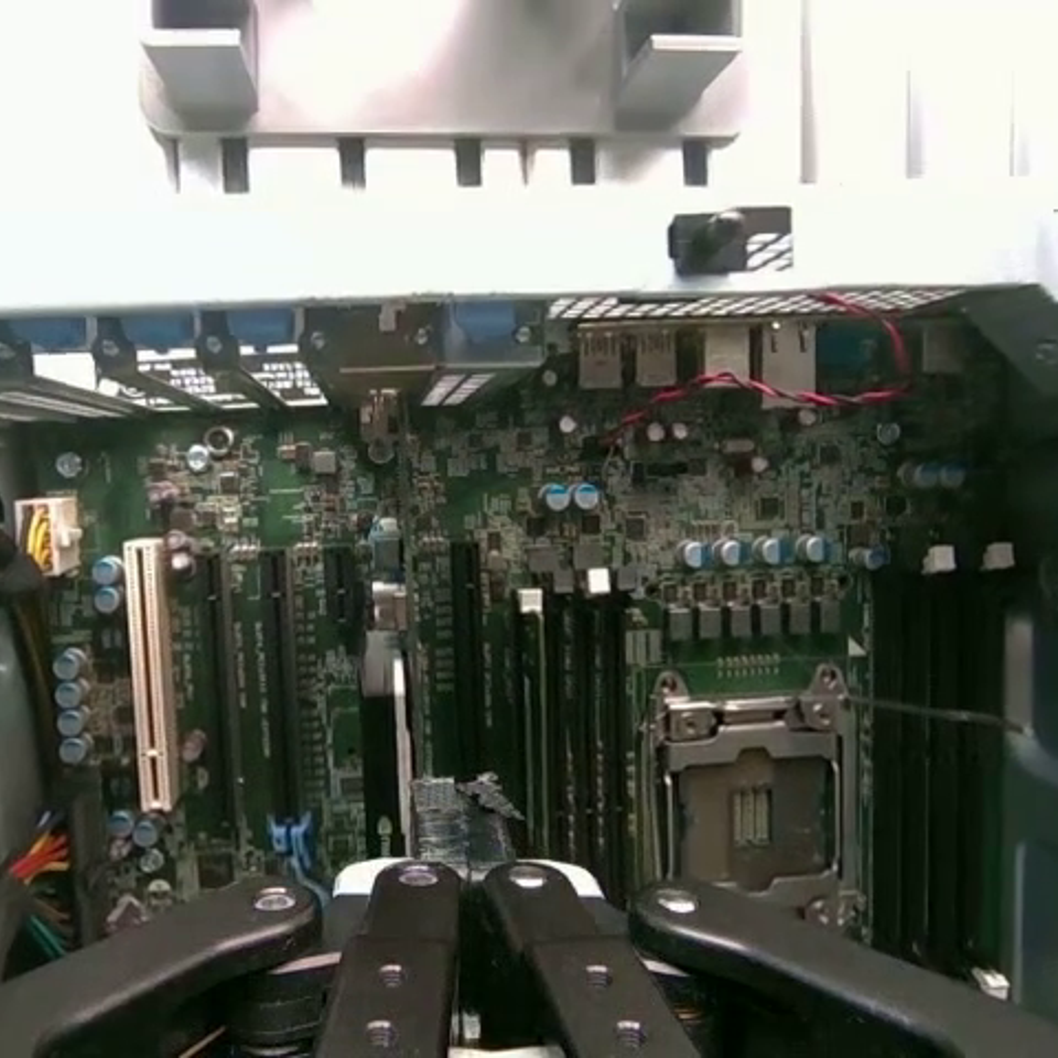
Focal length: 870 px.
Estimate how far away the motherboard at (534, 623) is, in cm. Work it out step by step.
True size ≈ 27.3 cm
Endpoints: (54, 623), (871, 623)
Apparent size = 871 - 54 = 817 px
Distance from the camera = focal length * true size / apparent size = 870 * 27.3 / 817 = 29.1 cm
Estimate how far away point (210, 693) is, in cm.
28.3
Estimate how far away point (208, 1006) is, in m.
0.09
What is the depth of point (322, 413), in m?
0.28
